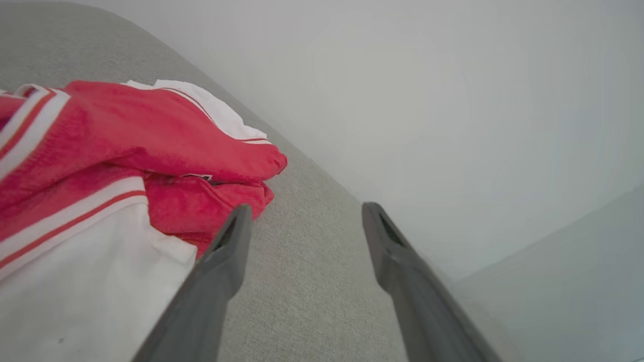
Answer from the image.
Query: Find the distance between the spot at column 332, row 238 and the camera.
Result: About 33.3 centimetres from the camera.
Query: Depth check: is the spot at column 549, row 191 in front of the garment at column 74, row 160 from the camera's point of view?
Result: Nope.
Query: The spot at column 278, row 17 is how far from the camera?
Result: Approximately 46.7 centimetres.
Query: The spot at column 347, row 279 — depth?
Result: The camera is 30.5 centimetres from the spot at column 347, row 279.
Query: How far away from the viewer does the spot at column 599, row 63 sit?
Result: 49.3 centimetres.
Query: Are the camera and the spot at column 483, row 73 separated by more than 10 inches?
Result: Yep.
